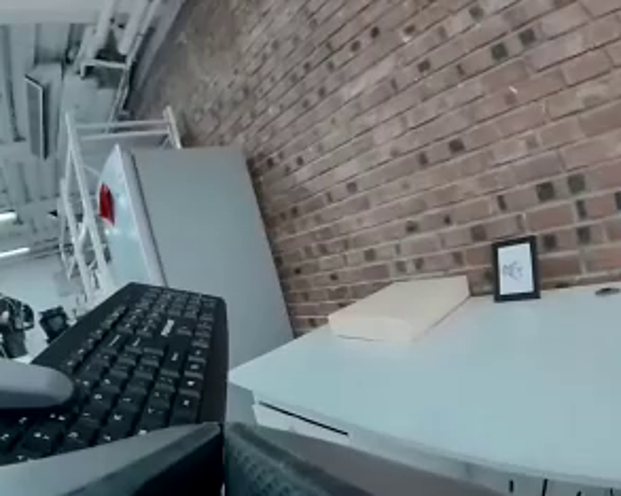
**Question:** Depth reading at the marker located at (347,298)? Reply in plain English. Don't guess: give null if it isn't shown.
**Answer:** null

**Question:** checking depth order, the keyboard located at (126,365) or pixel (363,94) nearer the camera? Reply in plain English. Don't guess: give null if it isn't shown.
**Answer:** The keyboard located at (126,365), by the look of it.

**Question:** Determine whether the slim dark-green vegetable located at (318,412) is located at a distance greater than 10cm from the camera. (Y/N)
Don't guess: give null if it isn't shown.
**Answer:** null

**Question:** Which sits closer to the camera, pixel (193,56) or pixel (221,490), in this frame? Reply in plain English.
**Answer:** pixel (221,490)

